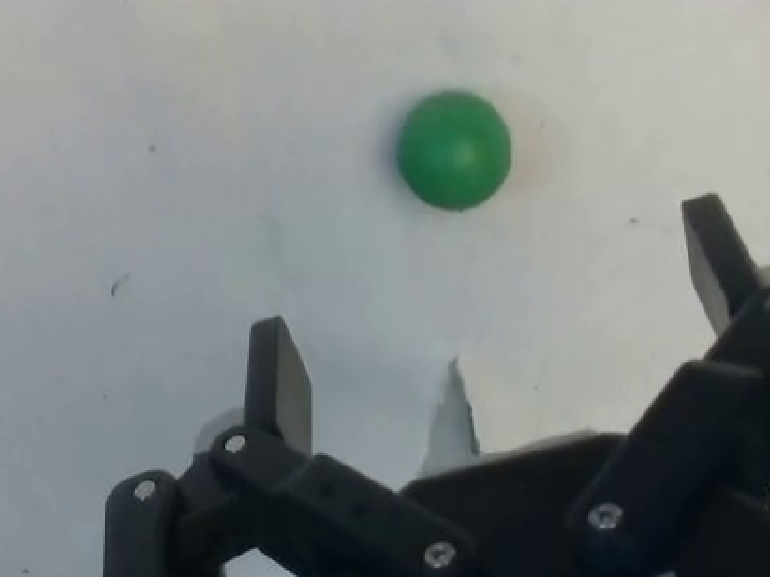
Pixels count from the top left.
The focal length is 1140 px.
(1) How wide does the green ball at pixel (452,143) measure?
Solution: 0.042 m
